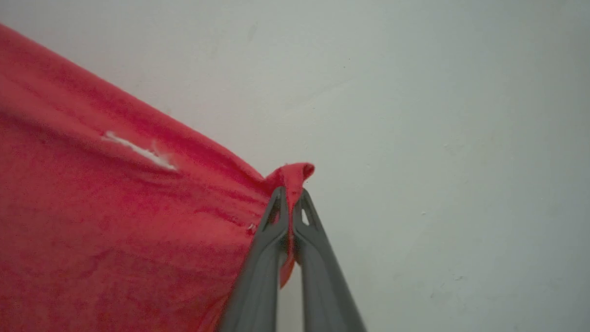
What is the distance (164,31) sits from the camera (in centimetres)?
14.9

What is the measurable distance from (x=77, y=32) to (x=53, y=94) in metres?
0.04

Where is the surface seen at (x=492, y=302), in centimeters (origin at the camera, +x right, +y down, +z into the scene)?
(21.1, 14.5, 25.0)

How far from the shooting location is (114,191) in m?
0.17

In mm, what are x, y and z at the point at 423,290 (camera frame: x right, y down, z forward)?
(125, 121, 233)

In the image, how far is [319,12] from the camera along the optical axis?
179 millimetres

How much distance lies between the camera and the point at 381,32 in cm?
19.6

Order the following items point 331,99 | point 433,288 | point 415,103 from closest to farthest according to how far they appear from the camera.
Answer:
point 331,99 < point 415,103 < point 433,288

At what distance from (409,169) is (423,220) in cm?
5.0

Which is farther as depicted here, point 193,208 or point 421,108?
point 421,108

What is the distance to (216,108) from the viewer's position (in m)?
0.16

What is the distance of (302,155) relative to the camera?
0.18 metres

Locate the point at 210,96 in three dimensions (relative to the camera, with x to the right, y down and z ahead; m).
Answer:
(-0.058, -0.047, 0.162)

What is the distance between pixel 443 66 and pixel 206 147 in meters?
0.21

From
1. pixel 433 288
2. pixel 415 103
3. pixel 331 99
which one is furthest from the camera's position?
pixel 433 288

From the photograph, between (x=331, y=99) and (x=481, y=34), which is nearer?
(x=331, y=99)

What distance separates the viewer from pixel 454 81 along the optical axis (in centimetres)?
20.8

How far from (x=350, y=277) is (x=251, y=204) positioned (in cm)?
11.8

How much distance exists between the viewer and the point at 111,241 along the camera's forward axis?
0.17 metres

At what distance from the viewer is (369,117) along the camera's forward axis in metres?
0.19

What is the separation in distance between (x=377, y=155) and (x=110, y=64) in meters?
0.20

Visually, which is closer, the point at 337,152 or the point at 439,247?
the point at 337,152

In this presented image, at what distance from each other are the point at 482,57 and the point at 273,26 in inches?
7.40
